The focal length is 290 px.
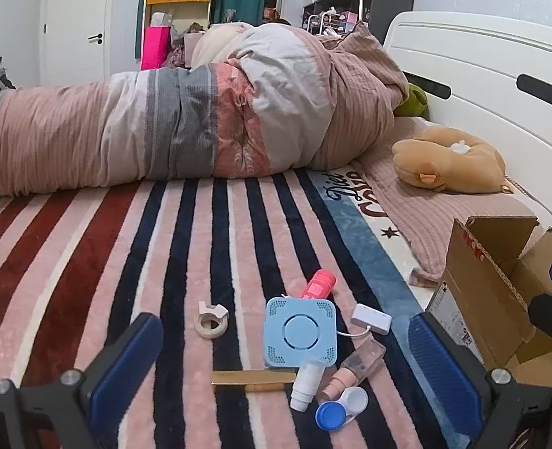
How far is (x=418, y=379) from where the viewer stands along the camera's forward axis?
0.959 ft

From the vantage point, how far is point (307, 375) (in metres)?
0.266

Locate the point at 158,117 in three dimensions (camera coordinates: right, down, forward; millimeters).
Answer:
(-243, -219, 540)

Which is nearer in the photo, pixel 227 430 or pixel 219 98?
pixel 227 430

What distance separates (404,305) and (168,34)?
2803 millimetres

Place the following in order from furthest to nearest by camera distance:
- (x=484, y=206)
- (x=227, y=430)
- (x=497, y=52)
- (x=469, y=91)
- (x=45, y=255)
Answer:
1. (x=469, y=91)
2. (x=497, y=52)
3. (x=484, y=206)
4. (x=45, y=255)
5. (x=227, y=430)

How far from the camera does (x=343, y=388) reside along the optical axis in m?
0.268

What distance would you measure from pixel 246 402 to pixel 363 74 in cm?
69.6

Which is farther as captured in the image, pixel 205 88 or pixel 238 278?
pixel 205 88

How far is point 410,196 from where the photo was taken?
22.69 inches

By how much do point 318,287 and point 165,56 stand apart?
269.2 cm

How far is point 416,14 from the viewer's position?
100.2 centimetres

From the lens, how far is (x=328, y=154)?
706 mm

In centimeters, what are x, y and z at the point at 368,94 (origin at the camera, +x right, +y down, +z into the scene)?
(21.6, -30.7, 61.6)

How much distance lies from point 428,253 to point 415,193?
0.174 m

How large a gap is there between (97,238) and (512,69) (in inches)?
46.08

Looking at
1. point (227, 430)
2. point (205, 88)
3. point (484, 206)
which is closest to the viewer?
point (227, 430)

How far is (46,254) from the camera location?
1.289 feet

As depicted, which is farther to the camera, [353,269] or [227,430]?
[353,269]

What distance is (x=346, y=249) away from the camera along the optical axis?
1.647 ft

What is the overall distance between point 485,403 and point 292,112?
594 mm

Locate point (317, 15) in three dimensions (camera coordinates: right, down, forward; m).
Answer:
(0.323, -1.695, 1.916)

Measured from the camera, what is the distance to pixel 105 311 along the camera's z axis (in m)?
0.332
